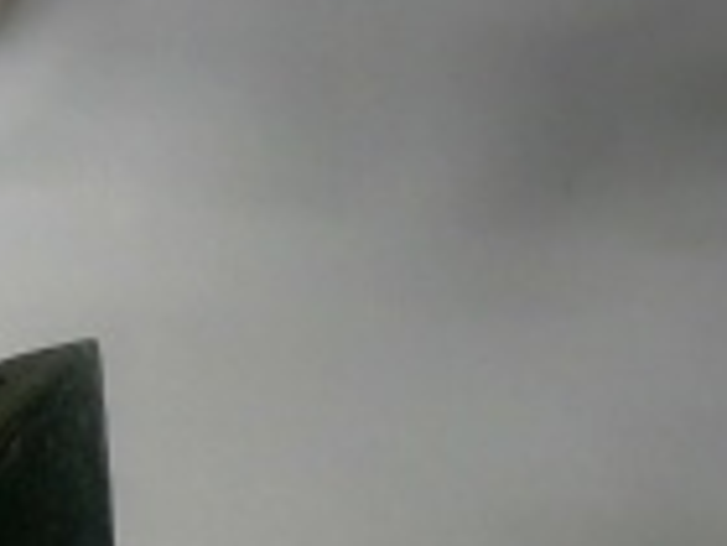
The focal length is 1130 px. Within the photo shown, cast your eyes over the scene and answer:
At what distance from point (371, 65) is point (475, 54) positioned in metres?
0.014

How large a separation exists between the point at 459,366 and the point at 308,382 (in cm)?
2.3

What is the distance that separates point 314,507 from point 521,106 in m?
0.068

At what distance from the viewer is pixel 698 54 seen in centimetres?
14.7

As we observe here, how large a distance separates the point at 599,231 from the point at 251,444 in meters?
0.062

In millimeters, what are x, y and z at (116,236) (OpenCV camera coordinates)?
(-36, -5, 170)

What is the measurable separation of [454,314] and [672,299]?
0.031 meters

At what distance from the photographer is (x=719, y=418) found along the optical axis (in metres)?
0.156

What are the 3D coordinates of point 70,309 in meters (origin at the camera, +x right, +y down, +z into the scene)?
(-0.044, 0.006, 0.174)

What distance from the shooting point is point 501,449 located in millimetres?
164

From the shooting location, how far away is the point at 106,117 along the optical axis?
6.57 inches

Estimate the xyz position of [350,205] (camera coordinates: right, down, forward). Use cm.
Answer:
(-0.2, -0.9, 16.2)

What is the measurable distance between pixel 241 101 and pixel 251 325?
1.27 inches

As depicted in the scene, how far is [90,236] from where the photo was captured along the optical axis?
17.1 cm

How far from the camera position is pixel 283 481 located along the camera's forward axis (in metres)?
0.173

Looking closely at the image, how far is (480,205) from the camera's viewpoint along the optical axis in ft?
0.516

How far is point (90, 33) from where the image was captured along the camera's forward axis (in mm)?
165

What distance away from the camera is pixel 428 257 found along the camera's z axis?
6.32 inches
